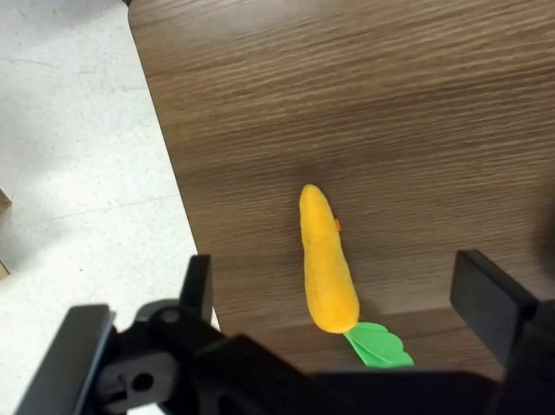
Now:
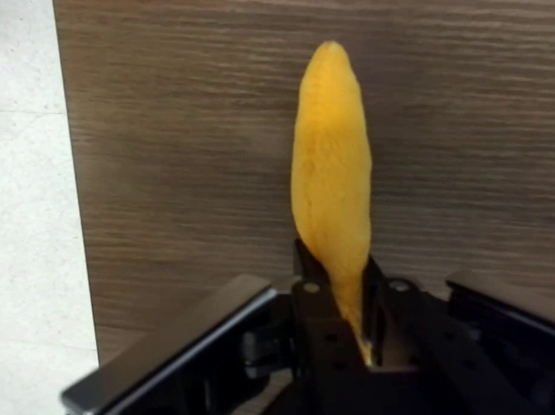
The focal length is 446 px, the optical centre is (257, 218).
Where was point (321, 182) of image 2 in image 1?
[334, 267]
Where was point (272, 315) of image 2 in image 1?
on the gripper
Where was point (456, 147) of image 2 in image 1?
[398, 228]
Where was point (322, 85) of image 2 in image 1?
[323, 223]
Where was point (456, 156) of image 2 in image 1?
[400, 232]
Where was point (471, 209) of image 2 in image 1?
[416, 255]
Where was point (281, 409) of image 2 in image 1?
on the gripper
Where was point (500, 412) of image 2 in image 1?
on the gripper
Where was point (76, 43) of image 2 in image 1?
[198, 220]
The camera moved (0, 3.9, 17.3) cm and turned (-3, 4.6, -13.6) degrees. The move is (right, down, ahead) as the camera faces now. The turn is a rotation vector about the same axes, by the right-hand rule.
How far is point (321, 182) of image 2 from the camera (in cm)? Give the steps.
In image 1: (334, 267)
Lens distortion: small
With the camera's turn undone = (334, 267) rotated by (3, -4.6, 13.6) degrees = (287, 256)
Shift in y = 256 - 182 = 74 px
Pixels from centre = 256 - 218 = 38 px
Depth = (focal length * move down - pixels from centre * move ahead) / shift = (446 * 3.9 - 38 * 17.3) / 74 = (1739.4 - 657.4) / 74 = 1082 / 74 = 14.6 cm
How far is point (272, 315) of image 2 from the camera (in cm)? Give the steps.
In image 1: it moves with the camera, so can't triangulate
Depth ≈ 11.9 cm
